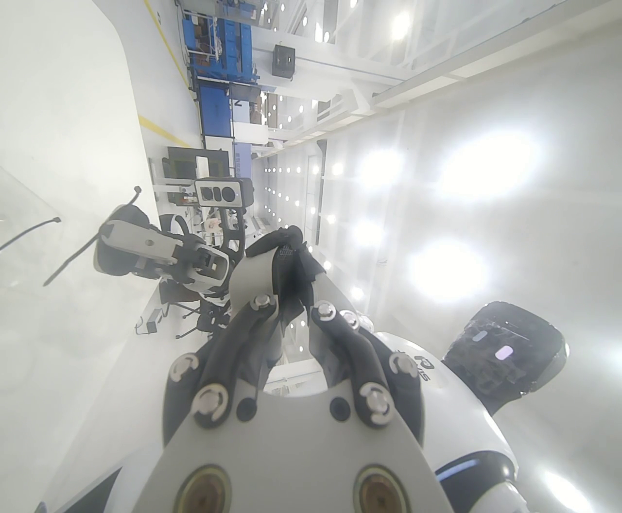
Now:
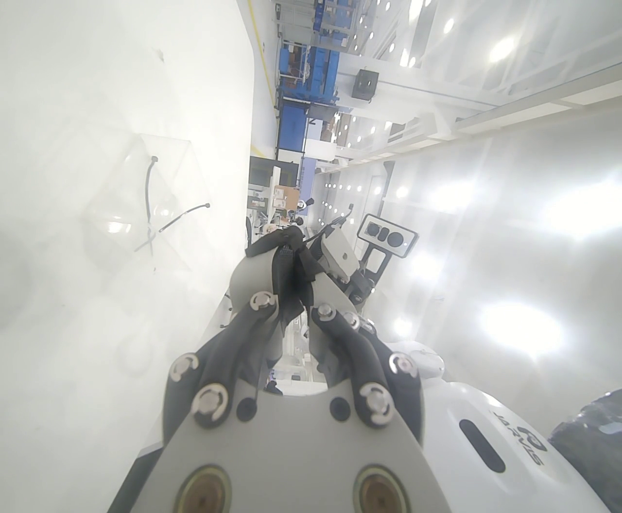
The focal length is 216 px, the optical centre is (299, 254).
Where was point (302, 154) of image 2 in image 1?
[232, 140]
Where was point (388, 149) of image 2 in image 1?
[318, 128]
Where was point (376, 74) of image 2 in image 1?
[292, 49]
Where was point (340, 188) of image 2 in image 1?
[280, 171]
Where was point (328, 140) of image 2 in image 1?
[259, 122]
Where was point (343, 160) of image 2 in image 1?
[278, 142]
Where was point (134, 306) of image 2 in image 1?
out of view
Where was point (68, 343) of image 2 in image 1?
out of view
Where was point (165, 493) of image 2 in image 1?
on the gripper
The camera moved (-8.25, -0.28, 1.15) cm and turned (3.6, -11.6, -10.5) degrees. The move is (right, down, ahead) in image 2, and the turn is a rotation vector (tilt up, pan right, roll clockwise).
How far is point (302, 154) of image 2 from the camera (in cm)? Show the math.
In image 1: (232, 140)
Lens distortion: small
With the camera's turn undone = (232, 140) rotated by (-3.6, 11.6, 10.5) degrees = (298, 154)
Shift in x = 298 − 302 = -4 px, too small to triangulate
Depth by eye ≈ 577.9 cm
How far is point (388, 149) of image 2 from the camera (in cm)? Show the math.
In image 1: (318, 128)
Lens distortion: small
With the camera's turn undone = (318, 128) rotated by (-3.6, 11.6, 10.5) degrees = (384, 149)
Shift in x = 384 − 388 = -4 px, too small to triangulate
Depth by eye ≈ 551.0 cm
